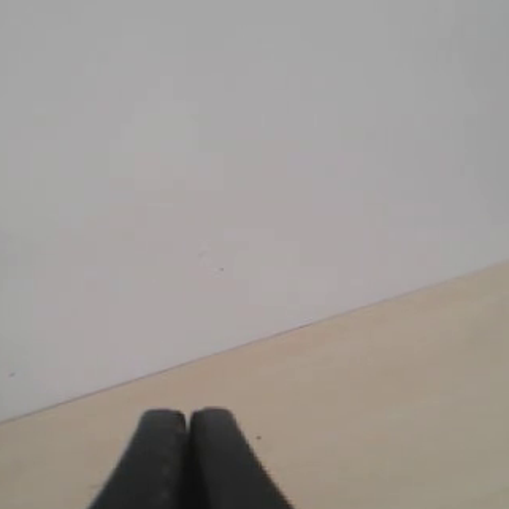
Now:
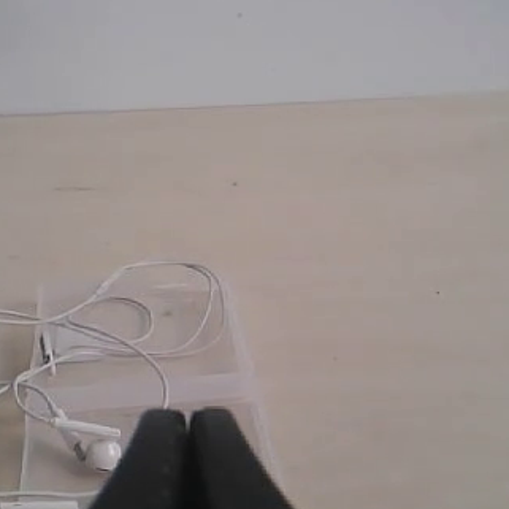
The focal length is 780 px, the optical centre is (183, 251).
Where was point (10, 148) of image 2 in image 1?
[60, 463]
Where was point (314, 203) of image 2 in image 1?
[355, 453]
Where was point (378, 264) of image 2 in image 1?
out of view
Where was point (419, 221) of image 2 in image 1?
[459, 448]
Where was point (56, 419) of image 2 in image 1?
out of view
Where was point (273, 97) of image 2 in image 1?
[290, 341]
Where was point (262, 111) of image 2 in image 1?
[283, 359]
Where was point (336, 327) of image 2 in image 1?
out of view
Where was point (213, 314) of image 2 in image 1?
out of view
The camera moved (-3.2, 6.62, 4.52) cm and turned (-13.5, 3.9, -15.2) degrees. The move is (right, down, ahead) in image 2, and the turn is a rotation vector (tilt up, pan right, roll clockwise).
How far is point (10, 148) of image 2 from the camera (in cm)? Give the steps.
Match in image 1: (60, 463)
Lens distortion: small
Corrected for the turn = (60, 463) rotated by (13.5, -3.9, 15.2) degrees = (-17, 232)
Shift in y = 232 - 148 = 84 px
Pixels from centre = 232 - 251 = -19 px
Depth = (focal length * move down - pixels from centre * move ahead) / shift = (780 * 6.62 - (-19) * 4.52) / 84 = (5163.6 - (-85.88)) / 84 = 5249.48 / 84 = 62.5 cm
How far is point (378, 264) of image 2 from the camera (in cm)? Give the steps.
Match in image 1: out of view, so can't triangulate
Depth ≈ 49.1 cm
